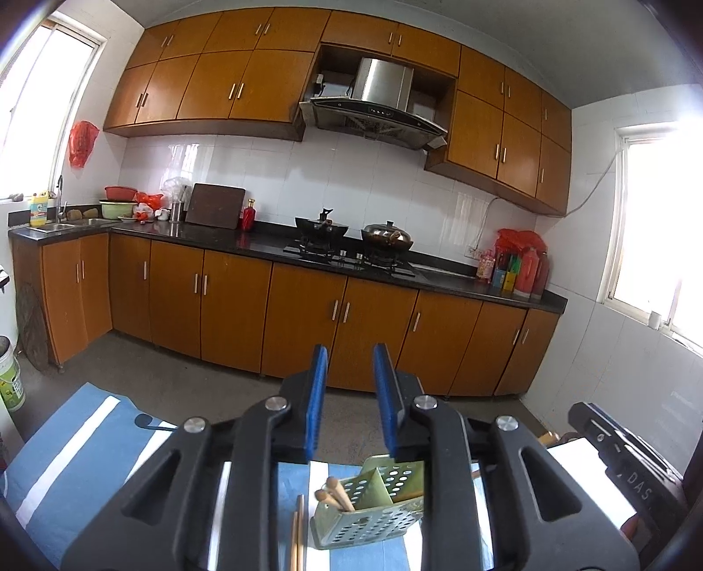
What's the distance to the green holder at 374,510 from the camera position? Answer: 0.6ft
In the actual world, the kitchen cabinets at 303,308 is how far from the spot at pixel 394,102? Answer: 4.4ft
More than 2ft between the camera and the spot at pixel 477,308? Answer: yes
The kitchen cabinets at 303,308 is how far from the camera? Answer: 4.5ft
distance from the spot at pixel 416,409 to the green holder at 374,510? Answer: 0.7ft
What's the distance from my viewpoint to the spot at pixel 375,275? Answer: 4.4ft
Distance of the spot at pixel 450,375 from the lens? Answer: 5.0ft
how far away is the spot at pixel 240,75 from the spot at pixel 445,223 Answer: 5.7ft
